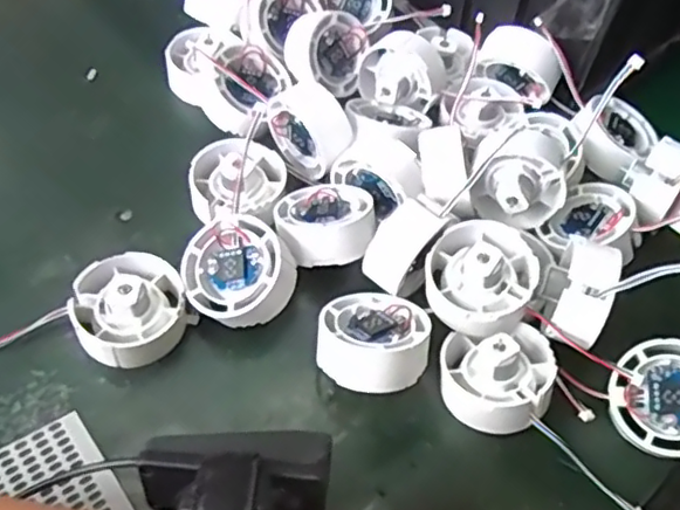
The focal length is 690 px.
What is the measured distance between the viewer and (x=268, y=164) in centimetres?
41.7

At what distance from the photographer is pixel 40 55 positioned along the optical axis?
1.795ft

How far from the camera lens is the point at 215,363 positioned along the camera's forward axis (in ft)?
1.181

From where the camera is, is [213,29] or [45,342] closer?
[45,342]

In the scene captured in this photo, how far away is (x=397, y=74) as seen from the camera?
44.2cm

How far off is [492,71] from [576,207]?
116 mm

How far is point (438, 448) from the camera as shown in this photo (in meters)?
0.338

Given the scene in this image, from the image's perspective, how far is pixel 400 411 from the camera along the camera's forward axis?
347 millimetres

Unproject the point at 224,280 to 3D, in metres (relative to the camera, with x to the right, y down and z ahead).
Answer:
(-0.059, 0.013, 0.355)

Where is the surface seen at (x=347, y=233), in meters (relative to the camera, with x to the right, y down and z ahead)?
(0.004, -0.011, 0.359)

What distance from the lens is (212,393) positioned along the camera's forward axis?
0.353 m

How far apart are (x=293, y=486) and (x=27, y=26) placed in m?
0.452

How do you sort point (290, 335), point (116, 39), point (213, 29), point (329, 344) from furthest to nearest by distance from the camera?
1. point (116, 39)
2. point (213, 29)
3. point (290, 335)
4. point (329, 344)

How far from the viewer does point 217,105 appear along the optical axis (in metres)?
0.450

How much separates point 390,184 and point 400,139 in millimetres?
30

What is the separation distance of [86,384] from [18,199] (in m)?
0.133

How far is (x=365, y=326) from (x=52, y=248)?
187 mm

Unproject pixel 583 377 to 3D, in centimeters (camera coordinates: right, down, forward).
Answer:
(12.0, 6.0, 34.0)

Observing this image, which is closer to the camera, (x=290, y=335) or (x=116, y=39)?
(x=290, y=335)

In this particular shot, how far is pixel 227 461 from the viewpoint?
249 millimetres

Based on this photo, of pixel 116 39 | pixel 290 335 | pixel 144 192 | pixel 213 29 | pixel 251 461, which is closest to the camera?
pixel 251 461
